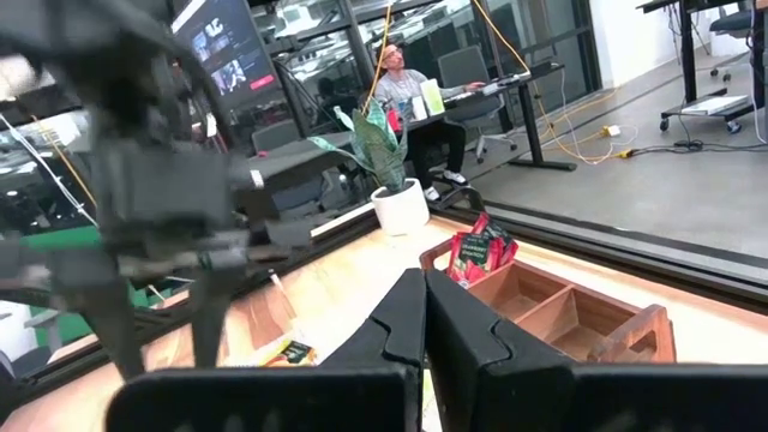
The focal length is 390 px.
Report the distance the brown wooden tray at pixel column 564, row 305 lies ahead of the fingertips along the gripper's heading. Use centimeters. 19.9 cm
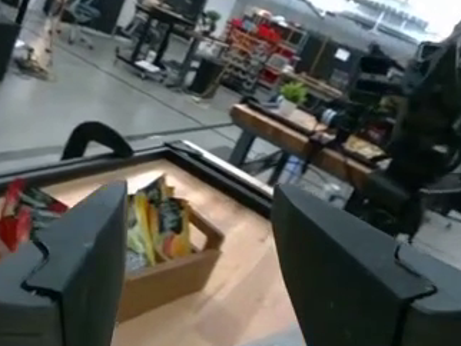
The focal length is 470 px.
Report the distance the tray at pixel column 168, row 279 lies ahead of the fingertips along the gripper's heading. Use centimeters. 24.6 cm
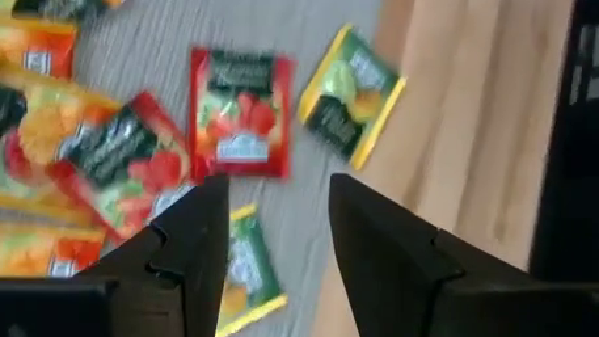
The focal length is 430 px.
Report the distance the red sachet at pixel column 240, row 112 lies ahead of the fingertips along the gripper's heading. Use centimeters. 14.4 cm
